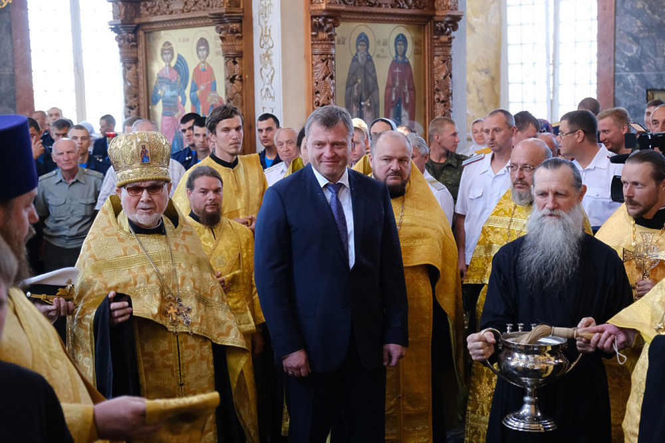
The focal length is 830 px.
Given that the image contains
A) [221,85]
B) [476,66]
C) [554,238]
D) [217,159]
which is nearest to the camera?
[554,238]

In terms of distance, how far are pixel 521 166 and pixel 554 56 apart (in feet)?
43.3

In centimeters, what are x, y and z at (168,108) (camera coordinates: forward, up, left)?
(966, 131, 190)

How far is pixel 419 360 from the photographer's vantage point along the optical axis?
15.8ft

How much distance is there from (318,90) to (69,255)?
9.92 feet

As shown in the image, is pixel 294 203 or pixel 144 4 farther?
pixel 144 4

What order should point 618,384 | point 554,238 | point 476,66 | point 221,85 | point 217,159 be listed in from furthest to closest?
point 476,66 > point 221,85 > point 217,159 > point 618,384 > point 554,238

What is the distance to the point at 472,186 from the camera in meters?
5.84

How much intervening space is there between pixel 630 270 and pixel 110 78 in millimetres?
13517

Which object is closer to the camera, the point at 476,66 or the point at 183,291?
the point at 183,291

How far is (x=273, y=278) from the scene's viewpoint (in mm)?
3756

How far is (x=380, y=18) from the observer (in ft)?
29.7

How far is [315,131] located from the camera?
388 centimetres

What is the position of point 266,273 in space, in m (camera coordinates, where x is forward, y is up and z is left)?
(3.77, -0.23, 0.30)

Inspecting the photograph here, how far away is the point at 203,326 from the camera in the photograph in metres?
3.97

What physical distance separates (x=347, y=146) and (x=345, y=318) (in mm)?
803

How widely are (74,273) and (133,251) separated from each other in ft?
1.36

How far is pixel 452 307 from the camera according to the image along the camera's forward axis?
4902 millimetres

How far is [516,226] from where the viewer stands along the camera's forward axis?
15.5 feet

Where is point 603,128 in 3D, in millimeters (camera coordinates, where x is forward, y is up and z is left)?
(6766, 758, -2198)

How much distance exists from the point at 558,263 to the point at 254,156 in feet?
10.1

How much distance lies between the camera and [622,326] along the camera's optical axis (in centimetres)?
321

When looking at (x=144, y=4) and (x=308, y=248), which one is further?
(x=144, y=4)
